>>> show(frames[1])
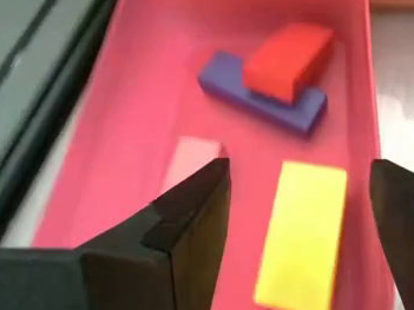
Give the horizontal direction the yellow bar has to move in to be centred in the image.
Left.
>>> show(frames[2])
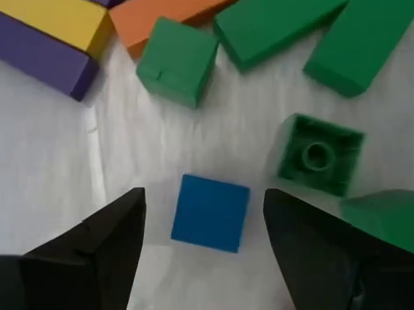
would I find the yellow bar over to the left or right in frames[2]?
Left.
